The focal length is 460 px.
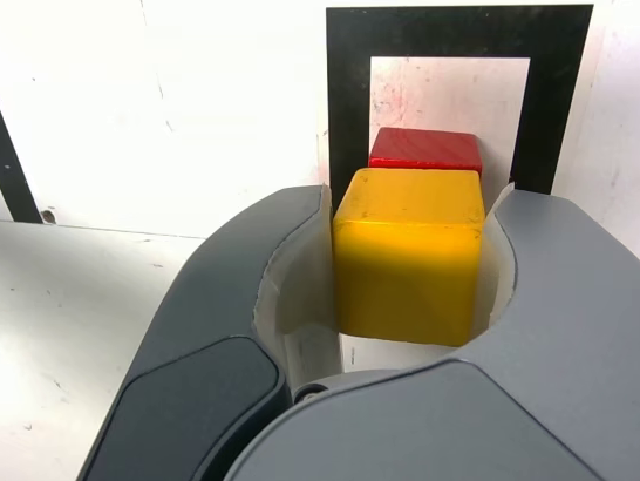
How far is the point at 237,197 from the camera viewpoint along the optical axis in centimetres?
23.0

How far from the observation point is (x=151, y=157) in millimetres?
228

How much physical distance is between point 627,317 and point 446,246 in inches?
1.89

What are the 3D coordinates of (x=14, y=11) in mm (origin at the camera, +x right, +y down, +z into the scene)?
(-137, -103, 205)

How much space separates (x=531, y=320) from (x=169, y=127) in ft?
0.635

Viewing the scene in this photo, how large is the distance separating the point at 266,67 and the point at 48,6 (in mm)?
102

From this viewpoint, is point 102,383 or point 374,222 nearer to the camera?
point 374,222

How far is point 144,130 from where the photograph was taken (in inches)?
8.72

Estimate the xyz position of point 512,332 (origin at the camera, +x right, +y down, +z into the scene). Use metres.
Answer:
(0.028, 0.014, 0.067)

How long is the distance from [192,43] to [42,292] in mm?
197

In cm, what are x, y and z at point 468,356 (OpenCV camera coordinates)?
(2.1, 1.6, 6.4)

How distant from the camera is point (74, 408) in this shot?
35.4 cm

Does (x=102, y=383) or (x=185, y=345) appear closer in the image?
(x=185, y=345)

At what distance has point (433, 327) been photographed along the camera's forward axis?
12.2 cm

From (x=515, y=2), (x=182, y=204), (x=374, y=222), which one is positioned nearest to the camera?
(x=374, y=222)

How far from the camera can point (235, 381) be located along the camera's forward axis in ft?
0.225

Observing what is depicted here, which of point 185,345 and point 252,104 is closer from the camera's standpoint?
point 185,345

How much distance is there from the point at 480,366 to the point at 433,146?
127mm

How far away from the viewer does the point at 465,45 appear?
0.174m

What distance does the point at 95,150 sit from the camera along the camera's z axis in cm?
23.3

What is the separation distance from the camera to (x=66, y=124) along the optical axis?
0.229m

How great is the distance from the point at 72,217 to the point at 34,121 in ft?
0.179

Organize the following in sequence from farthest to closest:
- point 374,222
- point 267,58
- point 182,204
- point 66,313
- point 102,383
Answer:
point 102,383, point 66,313, point 182,204, point 267,58, point 374,222
